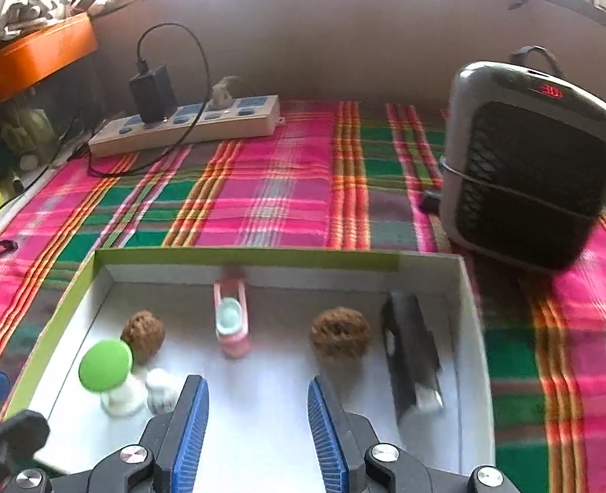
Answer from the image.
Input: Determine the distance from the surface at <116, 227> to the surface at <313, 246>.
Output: 0.182 m.
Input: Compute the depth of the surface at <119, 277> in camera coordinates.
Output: 0.237 m.
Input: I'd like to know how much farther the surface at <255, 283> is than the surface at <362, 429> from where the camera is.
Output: 0.136 m.
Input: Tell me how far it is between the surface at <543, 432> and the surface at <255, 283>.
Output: 0.198 m.
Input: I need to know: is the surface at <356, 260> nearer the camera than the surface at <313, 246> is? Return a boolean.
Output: True
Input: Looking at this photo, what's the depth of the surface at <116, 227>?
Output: 0.295 m.
